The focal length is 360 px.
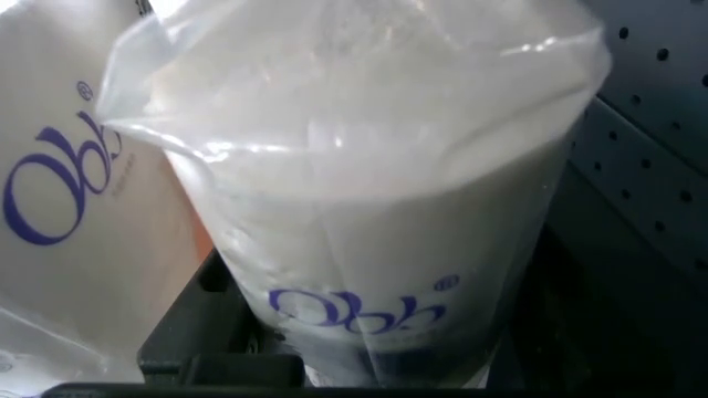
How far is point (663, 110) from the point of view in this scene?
0.643ft

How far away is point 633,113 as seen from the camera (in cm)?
21.3
